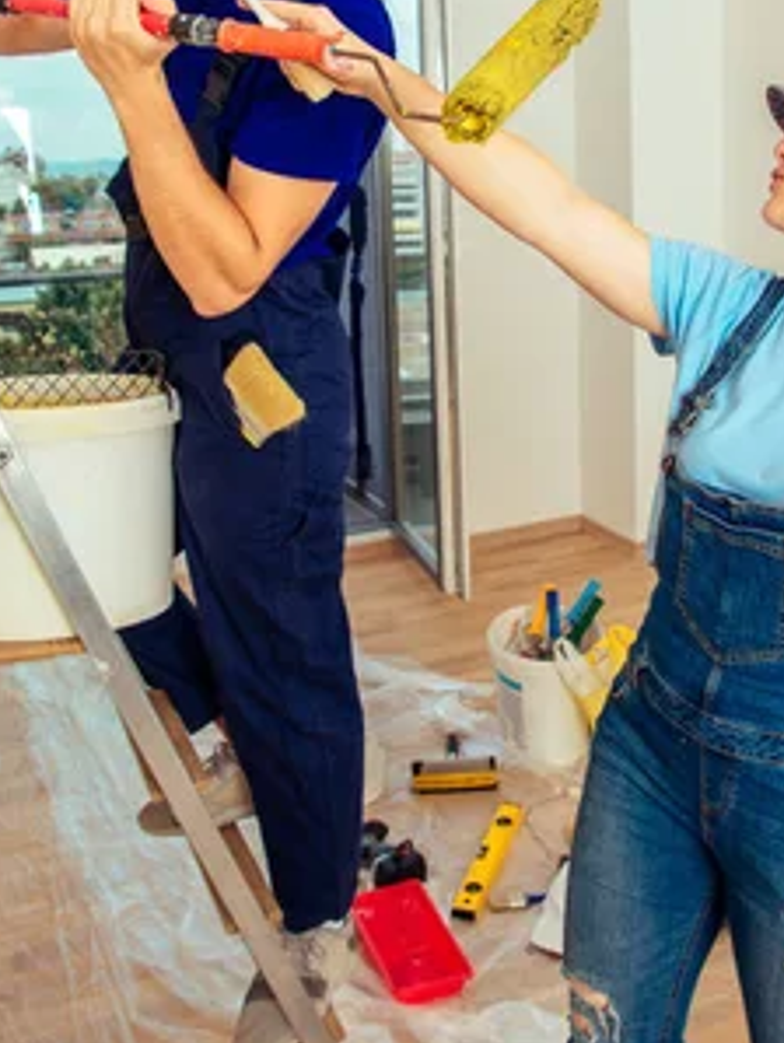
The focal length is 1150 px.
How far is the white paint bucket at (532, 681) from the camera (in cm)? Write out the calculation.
Edges: (526, 606), (551, 776)
True size ≈ 35.3 cm
Apparent size = √((551 - 526)² + (776 - 606)²) = 172 px
Distance from the camera = focal length × true size / apparent size = 1150 × 35.3 / 172 = 236.0 cm
